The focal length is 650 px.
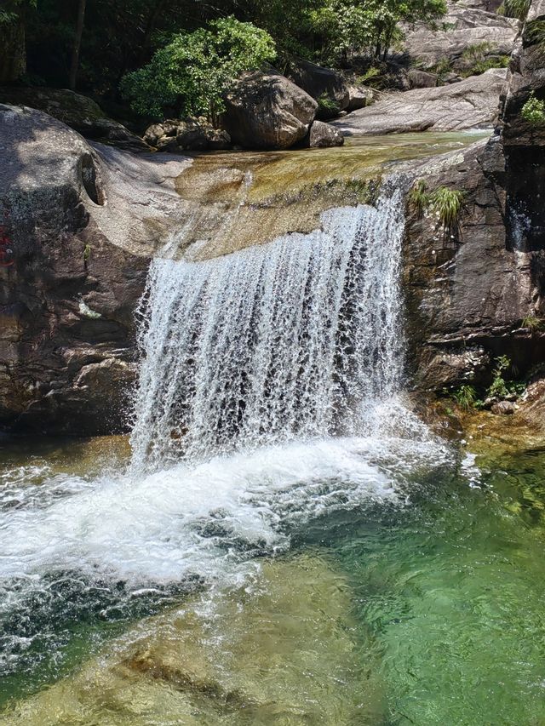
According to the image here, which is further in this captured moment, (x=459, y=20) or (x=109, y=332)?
(x=459, y=20)

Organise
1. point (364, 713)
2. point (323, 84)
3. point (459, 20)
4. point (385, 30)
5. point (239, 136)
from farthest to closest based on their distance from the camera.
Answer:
point (459, 20), point (385, 30), point (323, 84), point (239, 136), point (364, 713)

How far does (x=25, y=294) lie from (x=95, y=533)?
311 cm

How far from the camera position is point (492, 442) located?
7.26 metres

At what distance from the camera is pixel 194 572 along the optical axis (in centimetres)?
516

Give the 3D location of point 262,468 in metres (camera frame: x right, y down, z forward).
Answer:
(-0.11, 1.14, 6.99)

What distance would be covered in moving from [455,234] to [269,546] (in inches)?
173

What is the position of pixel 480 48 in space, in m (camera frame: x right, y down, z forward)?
(5.90, -8.91, 18.41)

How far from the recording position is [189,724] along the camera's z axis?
12.0 feet

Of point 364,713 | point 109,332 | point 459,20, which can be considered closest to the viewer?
point 364,713

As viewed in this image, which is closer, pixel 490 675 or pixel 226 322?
pixel 490 675

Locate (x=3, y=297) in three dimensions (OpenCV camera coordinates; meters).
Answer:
(-3.06, -0.75, 7.39)

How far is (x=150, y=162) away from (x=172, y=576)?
6.78m

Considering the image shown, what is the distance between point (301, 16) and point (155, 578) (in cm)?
1330

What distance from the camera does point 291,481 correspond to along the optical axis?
667cm

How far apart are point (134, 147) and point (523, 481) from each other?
830cm

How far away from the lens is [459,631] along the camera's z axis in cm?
449

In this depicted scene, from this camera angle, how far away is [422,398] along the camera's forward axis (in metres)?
7.79

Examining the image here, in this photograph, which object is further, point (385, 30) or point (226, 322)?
point (385, 30)

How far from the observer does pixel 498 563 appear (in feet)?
17.1

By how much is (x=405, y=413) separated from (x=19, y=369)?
4.56 meters

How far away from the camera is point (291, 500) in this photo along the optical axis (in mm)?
6285

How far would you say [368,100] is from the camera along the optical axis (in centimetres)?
1596
